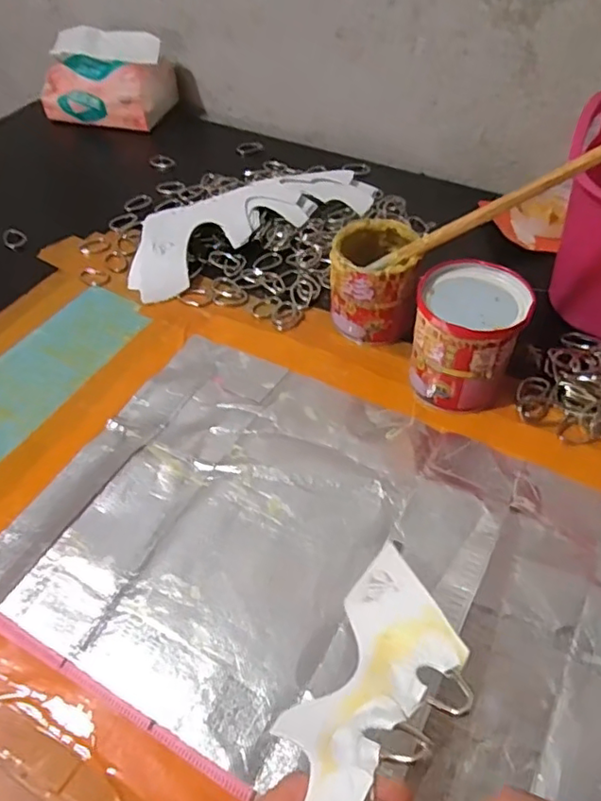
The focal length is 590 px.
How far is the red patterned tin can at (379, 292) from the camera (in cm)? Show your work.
Edges: (376, 218), (376, 344)
True size ≈ 9.3 cm
Size in pixels = 344 − 218 = 126 px
Distance = focal length × true size / size in pixels = 590 × 9.3 / 126 = 43.5 cm
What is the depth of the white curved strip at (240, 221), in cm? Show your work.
Edges: (127, 287), (366, 183)
True size ≈ 23.4 cm
Size in pixels = √((366 − 127)² + (287 − 183)²) = 261 px
Distance = focal length × true size / size in pixels = 590 × 23.4 / 261 = 52.9 cm
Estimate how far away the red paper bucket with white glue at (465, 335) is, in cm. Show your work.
Edges: (471, 259), (471, 411)
True size ≈ 10.1 cm
Size in pixels = 411 − 259 = 152 px
Distance = focal length × true size / size in pixels = 590 × 10.1 / 152 = 39.2 cm
